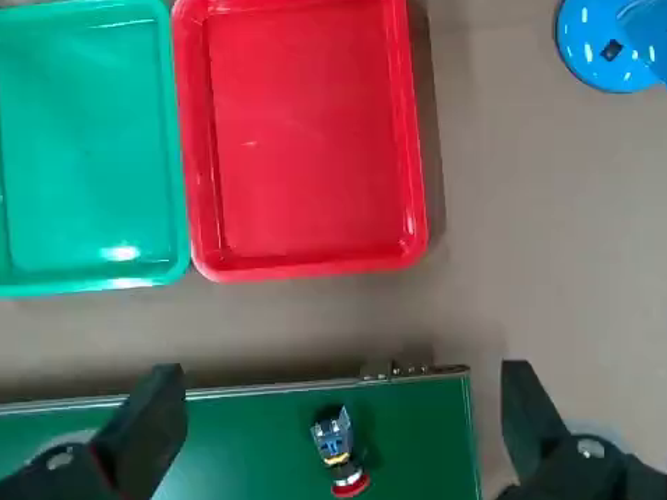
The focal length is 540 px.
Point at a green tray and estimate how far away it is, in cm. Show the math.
Pixel: (66, 102)
Opposite edges: (58, 3), (81, 289)
Apparent size = √((81 − 58)² + (289 − 3)²) = 287 px
Actual size ≈ 32.6 cm
Distance = focal length × actual size ÷ apparent size = 540 × 32.6 ÷ 287 = 61.3 cm
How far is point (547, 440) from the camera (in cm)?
10.4
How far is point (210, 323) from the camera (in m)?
0.629
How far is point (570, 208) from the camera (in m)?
0.602
